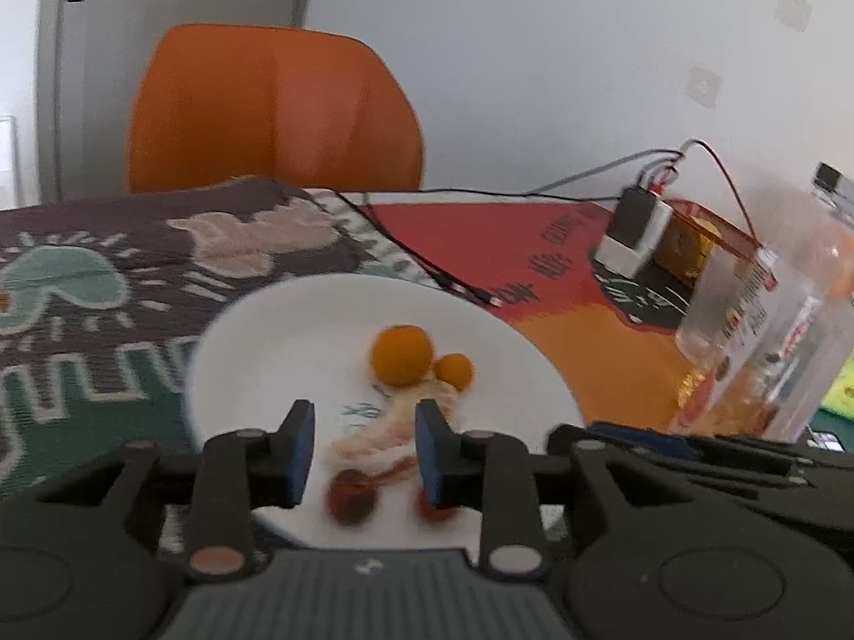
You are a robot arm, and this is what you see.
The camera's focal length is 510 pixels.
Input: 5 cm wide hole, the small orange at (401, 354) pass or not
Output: yes
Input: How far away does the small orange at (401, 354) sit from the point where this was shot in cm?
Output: 28.7 cm
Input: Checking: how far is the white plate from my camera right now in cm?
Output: 29.7 cm
